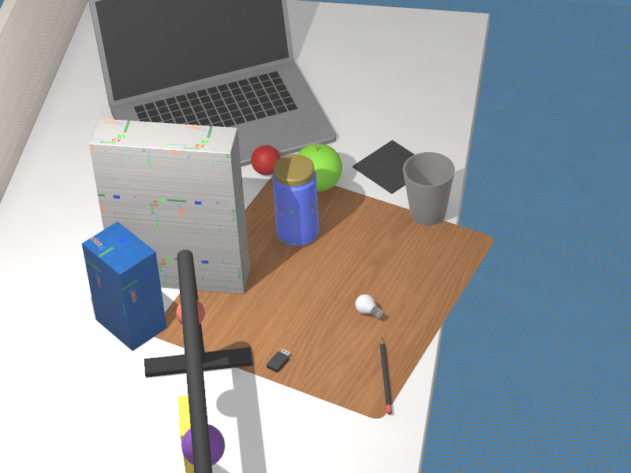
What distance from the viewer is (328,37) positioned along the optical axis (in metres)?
3.120

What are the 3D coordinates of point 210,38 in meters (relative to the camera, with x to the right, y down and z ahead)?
(-0.183, -0.345, 2.980)

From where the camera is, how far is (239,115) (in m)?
2.951

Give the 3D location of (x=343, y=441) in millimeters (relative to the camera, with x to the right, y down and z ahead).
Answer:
(40, 292, 2444)

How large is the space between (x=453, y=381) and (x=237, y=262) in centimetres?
87.4

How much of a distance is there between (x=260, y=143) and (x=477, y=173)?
0.999 metres

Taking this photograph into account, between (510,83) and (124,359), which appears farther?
(510,83)

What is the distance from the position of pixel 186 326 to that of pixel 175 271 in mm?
368

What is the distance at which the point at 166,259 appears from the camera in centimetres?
263.1

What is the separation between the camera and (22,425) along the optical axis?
2.487m

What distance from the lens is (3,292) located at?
268.3 centimetres

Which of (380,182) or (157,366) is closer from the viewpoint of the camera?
(157,366)

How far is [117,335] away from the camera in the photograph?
259.5cm

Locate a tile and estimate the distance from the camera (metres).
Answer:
[386,166], 2.857 metres

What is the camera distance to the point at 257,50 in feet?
9.914

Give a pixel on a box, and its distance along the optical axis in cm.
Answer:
(176, 195), 253.3 cm

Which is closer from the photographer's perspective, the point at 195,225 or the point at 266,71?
the point at 195,225

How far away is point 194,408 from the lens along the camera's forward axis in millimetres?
2183

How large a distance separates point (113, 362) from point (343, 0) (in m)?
1.905
